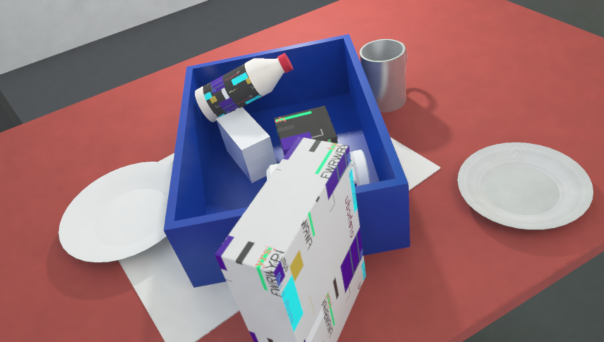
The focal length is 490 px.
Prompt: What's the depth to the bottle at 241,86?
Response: about 81.0 centimeters

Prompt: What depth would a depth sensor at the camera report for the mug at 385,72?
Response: about 84.4 centimeters

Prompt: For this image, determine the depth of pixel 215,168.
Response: about 85.2 centimeters

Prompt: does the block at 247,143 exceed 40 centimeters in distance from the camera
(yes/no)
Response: yes

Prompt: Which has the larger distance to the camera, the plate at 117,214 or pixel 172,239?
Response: the plate at 117,214

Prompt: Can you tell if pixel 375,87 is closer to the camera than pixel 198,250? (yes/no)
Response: no

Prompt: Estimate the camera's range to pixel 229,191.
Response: about 80.3 centimeters

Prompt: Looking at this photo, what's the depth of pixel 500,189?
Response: about 71.3 centimeters

